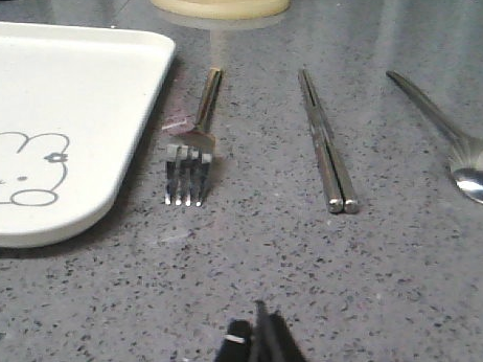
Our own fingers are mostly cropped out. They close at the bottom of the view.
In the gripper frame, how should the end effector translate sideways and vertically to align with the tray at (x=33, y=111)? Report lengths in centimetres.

left 13.4 centimetres and up 2.1 centimetres

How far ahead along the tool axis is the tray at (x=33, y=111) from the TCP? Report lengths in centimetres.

21.4 centimetres

